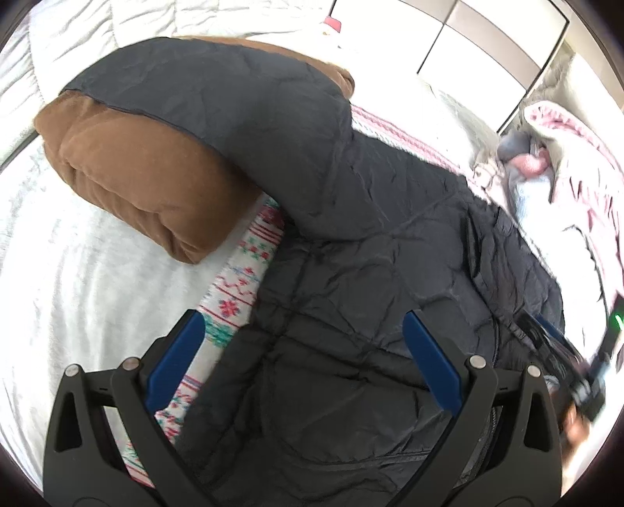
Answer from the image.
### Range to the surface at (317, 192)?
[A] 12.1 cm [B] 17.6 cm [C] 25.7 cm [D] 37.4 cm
B

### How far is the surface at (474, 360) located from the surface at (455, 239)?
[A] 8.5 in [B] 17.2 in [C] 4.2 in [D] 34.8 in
A

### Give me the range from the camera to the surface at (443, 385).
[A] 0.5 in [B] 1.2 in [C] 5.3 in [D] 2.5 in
D

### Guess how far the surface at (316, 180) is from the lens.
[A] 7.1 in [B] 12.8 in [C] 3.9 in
A

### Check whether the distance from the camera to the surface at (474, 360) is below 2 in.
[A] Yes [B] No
B

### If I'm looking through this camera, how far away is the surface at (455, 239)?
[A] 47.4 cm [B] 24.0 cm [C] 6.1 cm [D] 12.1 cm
B

